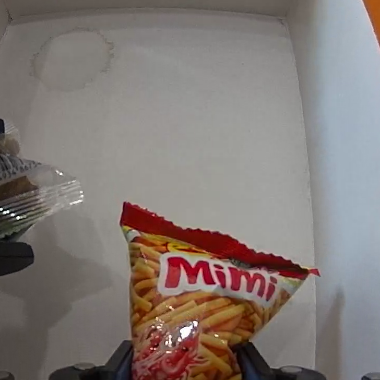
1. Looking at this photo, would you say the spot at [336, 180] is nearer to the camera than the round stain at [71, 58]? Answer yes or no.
Yes
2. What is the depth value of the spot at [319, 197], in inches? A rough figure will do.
About 8 in.
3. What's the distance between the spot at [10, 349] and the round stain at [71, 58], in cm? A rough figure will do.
Roughly 18 cm in a straight line.
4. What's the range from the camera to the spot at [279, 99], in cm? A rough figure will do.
It's about 24 cm away.
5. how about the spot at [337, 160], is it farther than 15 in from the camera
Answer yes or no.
No
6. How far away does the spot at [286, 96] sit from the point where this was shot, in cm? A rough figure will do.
It's 24 cm away.
